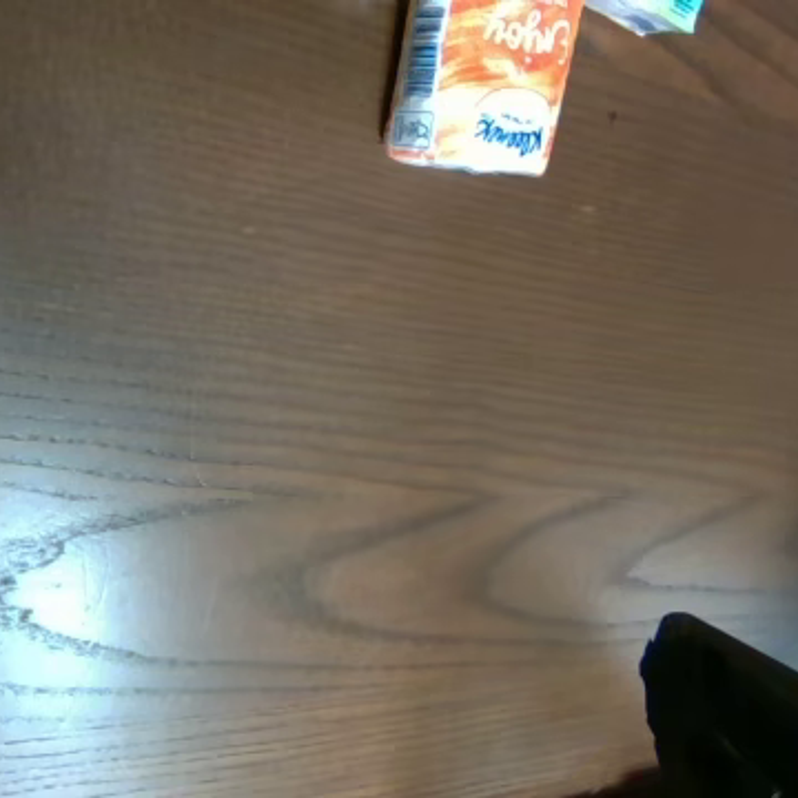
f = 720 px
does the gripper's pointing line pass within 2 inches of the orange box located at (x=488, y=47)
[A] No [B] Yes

A

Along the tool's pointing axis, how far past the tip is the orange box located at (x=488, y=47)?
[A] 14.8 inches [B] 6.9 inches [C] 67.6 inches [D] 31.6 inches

B

